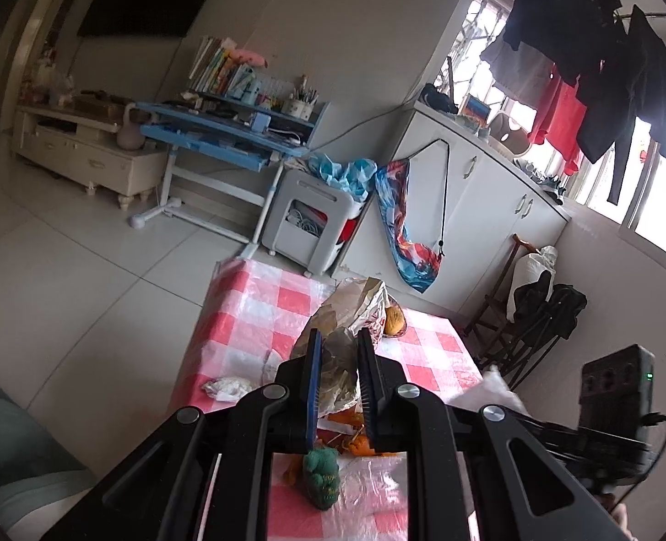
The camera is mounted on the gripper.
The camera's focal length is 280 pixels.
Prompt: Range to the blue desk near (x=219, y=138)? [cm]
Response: Roughly 94 centimeters from the viewpoint.

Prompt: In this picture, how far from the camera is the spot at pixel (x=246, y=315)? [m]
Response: Approximately 0.37 meters.

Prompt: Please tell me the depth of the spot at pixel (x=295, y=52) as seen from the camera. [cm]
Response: I'd say 111 centimeters.

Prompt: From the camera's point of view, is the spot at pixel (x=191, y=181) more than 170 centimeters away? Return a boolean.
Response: False

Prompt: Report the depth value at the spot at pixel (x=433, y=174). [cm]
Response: 119 centimeters or so.

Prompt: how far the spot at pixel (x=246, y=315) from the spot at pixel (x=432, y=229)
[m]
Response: Estimated: 1.14 meters.

